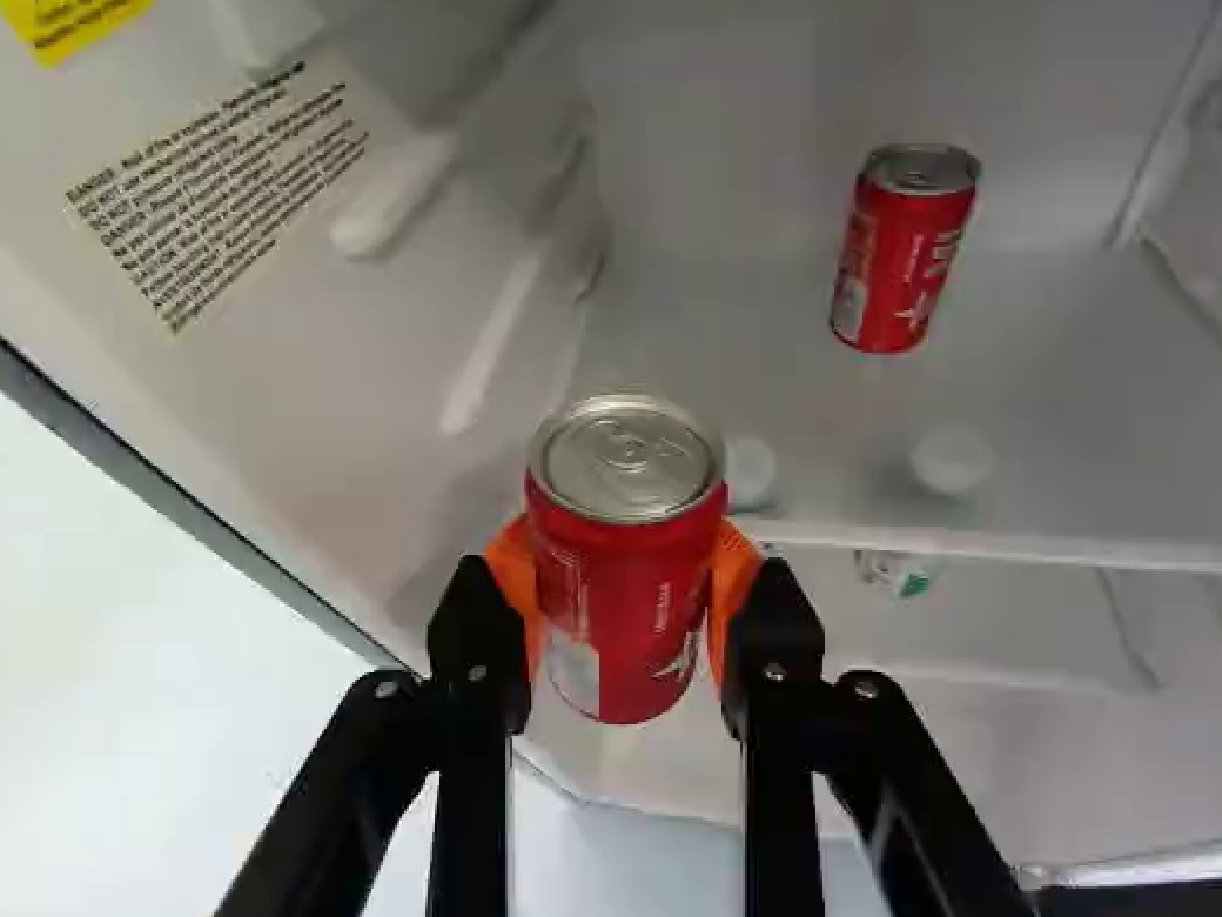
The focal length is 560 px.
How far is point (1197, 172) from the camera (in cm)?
32.5
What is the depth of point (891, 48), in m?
0.338
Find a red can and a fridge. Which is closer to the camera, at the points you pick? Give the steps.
Red can: pixel (915, 193), depth ~ 27.5 cm
Fridge: pixel (304, 170), depth ~ 15.4 cm
Comparison: 15.4 < 27.5
Answer: fridge
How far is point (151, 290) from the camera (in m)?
0.118
